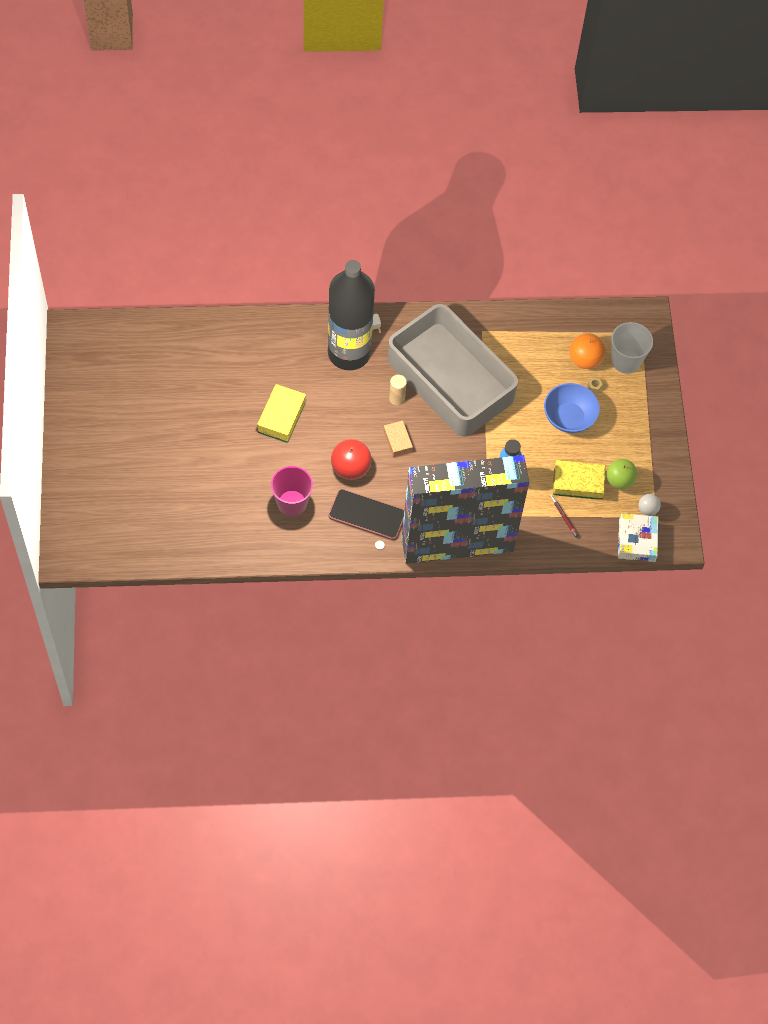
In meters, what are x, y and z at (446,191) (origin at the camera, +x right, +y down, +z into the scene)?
(0.158, -0.809, 4.919)

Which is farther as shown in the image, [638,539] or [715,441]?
[715,441]

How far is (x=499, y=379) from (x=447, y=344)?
5.32 inches

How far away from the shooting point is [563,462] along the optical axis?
3832 mm

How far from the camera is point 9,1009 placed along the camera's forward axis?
3972mm

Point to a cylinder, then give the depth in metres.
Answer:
[397, 389], 3.855 metres

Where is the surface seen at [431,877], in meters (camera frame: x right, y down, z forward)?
(0.101, 0.774, 4.128)

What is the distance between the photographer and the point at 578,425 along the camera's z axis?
153.61 inches

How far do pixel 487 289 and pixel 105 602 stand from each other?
122.8 cm

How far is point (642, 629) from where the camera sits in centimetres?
440.2

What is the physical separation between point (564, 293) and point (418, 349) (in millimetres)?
933

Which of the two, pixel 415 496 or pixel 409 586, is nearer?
pixel 415 496

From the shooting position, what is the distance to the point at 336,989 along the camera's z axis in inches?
158.09

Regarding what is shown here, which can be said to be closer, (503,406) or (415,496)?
(415,496)

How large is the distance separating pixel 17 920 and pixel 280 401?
122.0 cm

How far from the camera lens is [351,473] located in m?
3.78

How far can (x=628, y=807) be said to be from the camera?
4214 mm

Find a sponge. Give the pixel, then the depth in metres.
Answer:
[579,479], 3.817 metres

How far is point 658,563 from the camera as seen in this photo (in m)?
3.78
